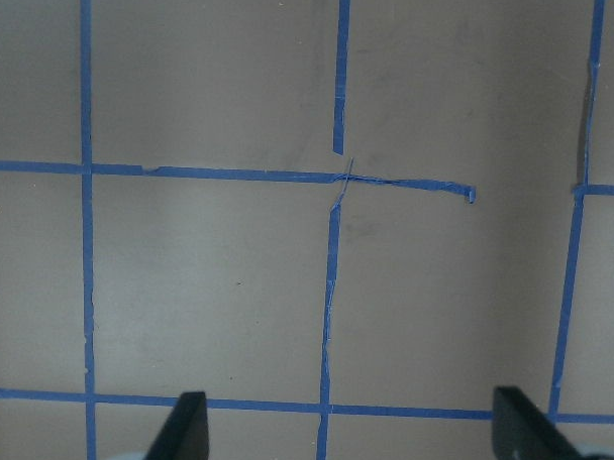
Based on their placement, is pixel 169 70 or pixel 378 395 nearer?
pixel 169 70

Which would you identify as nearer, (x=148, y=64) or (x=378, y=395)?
(x=148, y=64)

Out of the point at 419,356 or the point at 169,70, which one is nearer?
the point at 169,70

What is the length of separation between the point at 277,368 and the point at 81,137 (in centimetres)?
29.9

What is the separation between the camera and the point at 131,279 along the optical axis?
47.1 centimetres

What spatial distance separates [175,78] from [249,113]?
0.078 m

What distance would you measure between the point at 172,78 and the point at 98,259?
0.193m

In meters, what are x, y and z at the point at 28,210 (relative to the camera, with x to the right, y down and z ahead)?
(-0.274, -0.019, 0.464)

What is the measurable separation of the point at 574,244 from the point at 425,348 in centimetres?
17.8

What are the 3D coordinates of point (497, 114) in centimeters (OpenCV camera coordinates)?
(18.1, -11.0, 44.3)

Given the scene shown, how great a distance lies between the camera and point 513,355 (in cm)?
47.4

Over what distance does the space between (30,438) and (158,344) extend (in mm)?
176

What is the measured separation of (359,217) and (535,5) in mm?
254

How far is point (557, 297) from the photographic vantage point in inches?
18.32

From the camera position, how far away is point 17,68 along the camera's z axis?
17.59 inches

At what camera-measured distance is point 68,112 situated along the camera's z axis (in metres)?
0.451

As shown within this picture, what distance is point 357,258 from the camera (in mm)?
464

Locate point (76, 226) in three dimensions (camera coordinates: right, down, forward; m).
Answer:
(-0.228, -0.003, 0.465)

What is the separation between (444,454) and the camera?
0.490 meters

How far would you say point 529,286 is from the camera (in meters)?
0.465

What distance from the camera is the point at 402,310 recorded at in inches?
18.51
